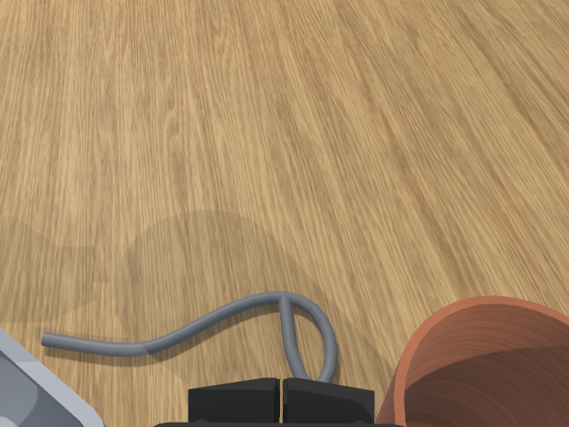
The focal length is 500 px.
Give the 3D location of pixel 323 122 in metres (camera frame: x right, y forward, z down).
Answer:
(0.028, 0.365, -0.067)

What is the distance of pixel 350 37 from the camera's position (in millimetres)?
432

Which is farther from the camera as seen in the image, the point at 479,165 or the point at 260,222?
the point at 479,165

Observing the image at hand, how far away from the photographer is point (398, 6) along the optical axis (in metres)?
0.470

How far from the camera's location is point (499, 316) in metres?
0.171

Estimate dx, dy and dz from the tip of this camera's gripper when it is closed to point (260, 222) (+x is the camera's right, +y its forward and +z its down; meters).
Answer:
(-0.013, 0.149, -0.052)

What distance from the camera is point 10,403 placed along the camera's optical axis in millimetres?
228

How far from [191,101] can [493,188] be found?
0.222 meters

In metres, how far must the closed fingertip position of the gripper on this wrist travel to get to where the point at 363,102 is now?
0.273

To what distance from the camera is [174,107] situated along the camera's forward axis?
0.360m

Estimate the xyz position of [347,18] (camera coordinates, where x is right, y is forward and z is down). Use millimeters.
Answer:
(56, 450, -176)

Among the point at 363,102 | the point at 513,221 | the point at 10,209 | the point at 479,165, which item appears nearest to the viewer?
the point at 10,209

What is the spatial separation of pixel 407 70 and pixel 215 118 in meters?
0.168

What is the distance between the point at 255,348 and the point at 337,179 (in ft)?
0.424

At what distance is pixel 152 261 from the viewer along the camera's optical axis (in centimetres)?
28.2

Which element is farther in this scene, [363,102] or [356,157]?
[363,102]

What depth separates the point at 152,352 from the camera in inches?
9.73

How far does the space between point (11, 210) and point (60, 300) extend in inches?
2.80

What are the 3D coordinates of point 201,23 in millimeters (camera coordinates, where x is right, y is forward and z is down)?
(-71, 425, -161)

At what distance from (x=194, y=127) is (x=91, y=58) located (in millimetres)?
110

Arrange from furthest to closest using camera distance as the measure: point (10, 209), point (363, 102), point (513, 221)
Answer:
1. point (363, 102)
2. point (513, 221)
3. point (10, 209)

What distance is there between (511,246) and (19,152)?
319 mm

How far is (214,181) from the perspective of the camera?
0.322 meters

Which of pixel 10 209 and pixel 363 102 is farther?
pixel 363 102

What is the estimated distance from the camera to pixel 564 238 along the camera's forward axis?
32.0 centimetres

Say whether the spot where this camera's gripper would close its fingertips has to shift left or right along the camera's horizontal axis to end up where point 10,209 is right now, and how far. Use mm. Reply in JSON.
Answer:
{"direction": "left", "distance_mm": 161}
